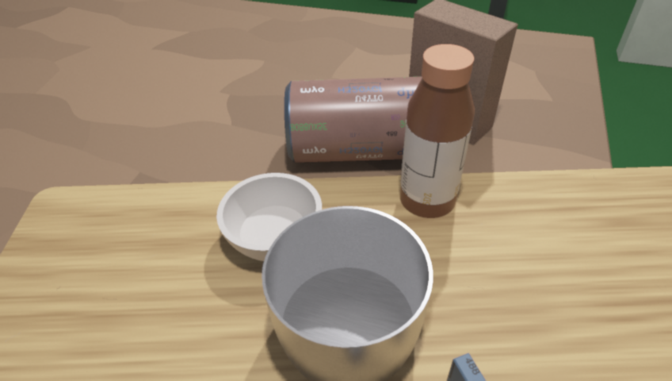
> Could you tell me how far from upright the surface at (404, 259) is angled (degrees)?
3°
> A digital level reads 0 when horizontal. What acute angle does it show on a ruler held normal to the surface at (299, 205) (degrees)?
28°
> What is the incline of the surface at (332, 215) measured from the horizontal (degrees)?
90°
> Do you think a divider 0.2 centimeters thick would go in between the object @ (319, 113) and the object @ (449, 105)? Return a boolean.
True
